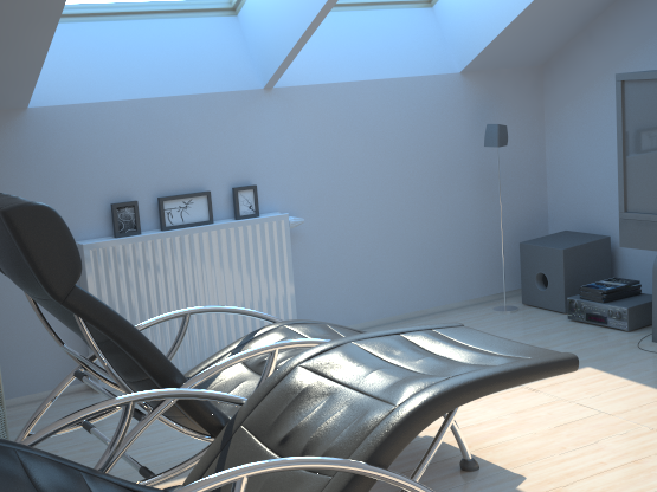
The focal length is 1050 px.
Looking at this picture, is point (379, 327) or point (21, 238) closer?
point (21, 238)

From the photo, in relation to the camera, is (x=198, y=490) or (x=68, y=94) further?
(x=68, y=94)

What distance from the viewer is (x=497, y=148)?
6483 mm

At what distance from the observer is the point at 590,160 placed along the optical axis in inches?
263

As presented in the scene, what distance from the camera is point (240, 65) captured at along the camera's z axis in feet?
19.5

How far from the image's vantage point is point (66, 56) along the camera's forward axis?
5.49 m

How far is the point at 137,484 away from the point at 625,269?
4.27 meters

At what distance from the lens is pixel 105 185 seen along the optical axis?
552 centimetres

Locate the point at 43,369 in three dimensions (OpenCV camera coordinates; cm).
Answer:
(-148, 64, 545)

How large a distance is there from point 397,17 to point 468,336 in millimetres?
3597

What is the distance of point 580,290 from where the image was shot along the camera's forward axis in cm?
618

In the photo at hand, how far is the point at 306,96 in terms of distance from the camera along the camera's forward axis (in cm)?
607

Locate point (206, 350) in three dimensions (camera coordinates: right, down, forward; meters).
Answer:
(-0.67, 0.58, 5.78)

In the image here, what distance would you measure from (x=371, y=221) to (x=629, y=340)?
167 centimetres

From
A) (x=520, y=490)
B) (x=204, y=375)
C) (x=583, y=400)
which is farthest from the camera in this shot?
(x=583, y=400)

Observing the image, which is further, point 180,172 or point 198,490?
point 180,172

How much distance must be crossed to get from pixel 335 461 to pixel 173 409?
1.17 metres

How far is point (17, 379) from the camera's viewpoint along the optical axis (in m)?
5.39

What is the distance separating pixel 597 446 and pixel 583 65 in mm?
3132

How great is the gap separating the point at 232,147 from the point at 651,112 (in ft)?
7.43

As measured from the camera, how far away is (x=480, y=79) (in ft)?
22.0

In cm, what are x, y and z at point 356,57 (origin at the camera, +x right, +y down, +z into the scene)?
(17, -113, 631)

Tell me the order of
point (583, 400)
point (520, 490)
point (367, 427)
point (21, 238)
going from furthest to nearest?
point (583, 400), point (520, 490), point (21, 238), point (367, 427)
